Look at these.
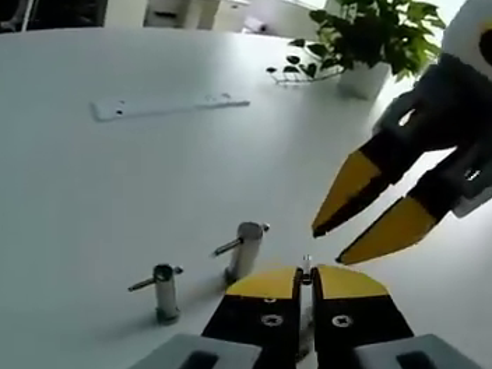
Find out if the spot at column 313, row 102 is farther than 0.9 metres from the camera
no
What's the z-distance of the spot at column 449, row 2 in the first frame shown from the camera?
around 1.695 metres
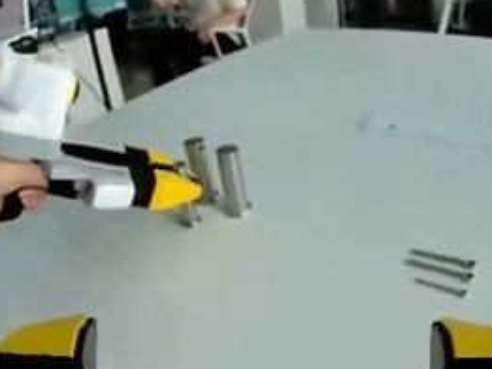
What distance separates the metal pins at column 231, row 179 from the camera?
around 0.350 metres
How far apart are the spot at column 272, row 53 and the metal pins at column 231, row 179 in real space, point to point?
around 0.623 metres
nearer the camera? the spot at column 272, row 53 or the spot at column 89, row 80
the spot at column 272, row 53
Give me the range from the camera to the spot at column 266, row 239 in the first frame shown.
around 0.305 metres
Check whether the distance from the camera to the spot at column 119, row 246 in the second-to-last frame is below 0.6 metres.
yes
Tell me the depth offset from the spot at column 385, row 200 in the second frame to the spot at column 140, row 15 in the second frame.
around 3.872 metres
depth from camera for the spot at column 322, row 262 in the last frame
around 0.300 metres
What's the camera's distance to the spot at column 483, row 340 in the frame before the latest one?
around 0.214 metres
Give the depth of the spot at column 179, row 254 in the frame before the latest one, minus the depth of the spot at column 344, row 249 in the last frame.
-0.043 metres
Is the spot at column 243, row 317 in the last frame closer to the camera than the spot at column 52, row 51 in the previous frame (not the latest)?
yes
